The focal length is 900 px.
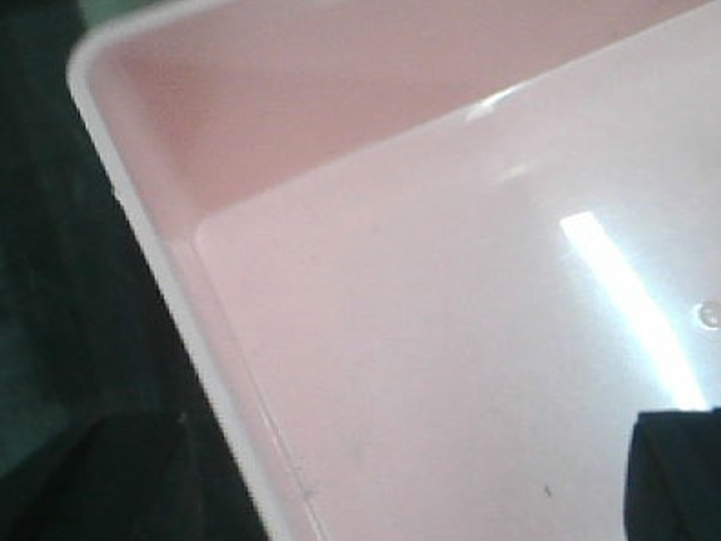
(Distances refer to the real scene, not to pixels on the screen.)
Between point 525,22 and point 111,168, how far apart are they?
154mm

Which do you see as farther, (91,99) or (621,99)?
(621,99)

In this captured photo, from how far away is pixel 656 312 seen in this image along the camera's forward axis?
0.303 m

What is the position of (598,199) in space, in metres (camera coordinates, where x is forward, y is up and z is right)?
(0.317, 0.025, 0.085)

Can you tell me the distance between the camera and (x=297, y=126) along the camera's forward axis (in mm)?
295

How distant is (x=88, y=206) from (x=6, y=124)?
4.6 cm

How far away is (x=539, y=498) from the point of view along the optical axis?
0.282 m

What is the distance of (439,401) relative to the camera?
0.292m

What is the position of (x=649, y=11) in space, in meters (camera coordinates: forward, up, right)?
(0.332, 0.098, 0.109)

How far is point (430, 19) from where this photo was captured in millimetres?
278

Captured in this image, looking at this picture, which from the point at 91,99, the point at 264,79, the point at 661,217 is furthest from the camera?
the point at 661,217

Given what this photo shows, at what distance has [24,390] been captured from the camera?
30.2 centimetres

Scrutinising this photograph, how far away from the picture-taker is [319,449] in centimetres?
28.6

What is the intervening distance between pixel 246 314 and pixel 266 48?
0.090 metres

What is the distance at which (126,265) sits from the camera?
12.49 inches

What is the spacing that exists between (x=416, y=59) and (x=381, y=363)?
0.101 m

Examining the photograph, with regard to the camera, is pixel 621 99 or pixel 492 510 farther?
pixel 621 99

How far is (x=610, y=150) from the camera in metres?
0.324

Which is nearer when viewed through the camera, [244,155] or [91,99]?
[91,99]

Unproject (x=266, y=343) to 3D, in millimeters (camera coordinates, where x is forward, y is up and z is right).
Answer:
(297, -24, -30)

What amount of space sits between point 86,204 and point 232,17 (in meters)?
0.113

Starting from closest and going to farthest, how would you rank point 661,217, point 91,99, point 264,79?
1. point 91,99
2. point 264,79
3. point 661,217

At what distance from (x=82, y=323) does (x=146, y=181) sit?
79mm
